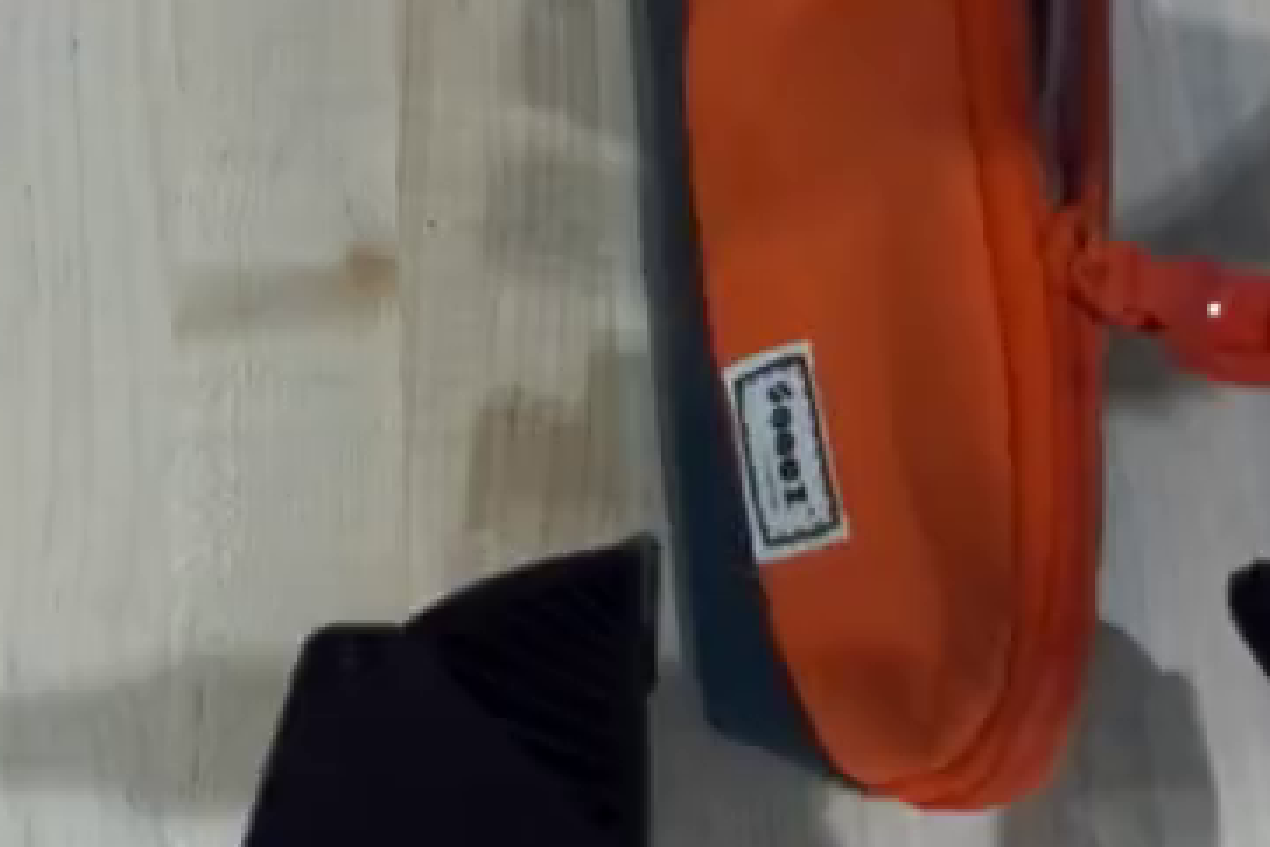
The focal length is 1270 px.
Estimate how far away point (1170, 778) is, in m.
0.272
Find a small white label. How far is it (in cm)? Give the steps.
Position in the image: (778, 449)
Endpoints: (763, 353), (803, 552)
Apparent span = √((803 − 763)² + (552 − 353)²) = 203 px
True span ≈ 3.6 cm
Distance = focal length × true span ÷ apparent span = 1270 × 3.6 ÷ 203 = 22.5 cm
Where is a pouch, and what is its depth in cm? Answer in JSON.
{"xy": [869, 306], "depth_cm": 20.8}
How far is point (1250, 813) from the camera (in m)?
0.273
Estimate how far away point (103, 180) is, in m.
0.270
